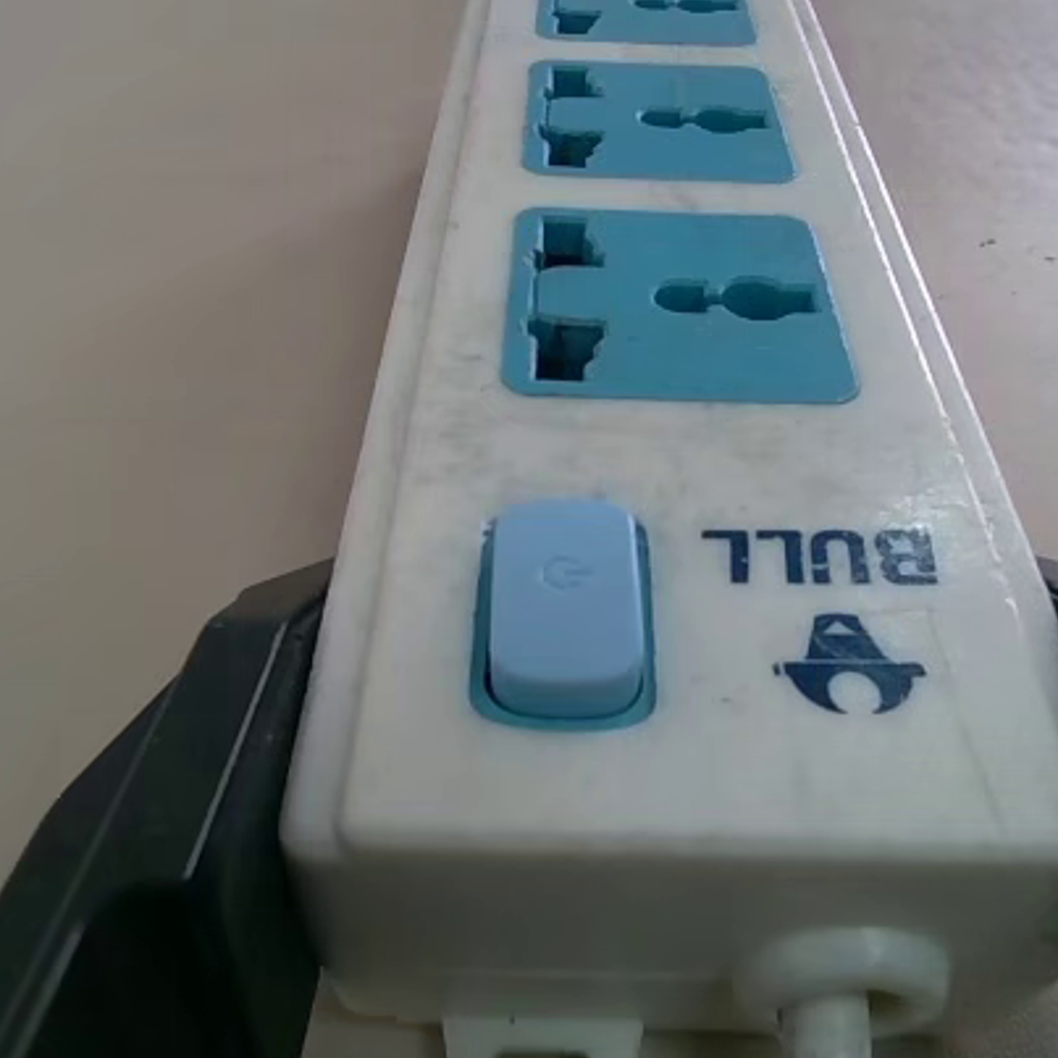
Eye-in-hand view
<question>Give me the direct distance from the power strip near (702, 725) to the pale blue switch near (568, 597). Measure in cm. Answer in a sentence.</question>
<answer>The vector from the power strip near (702, 725) to the pale blue switch near (568, 597) has a length of 1.3 cm.</answer>
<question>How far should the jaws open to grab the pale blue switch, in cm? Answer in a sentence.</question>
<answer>The pale blue switch is roughly 1.1 cm across.</answer>
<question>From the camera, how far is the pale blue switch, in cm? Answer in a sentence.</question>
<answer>The distance from the camera to the pale blue switch is 7.3 cm.</answer>
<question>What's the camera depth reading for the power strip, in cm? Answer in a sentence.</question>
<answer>From the look of it, the power strip is 6.9 cm from the camera.</answer>
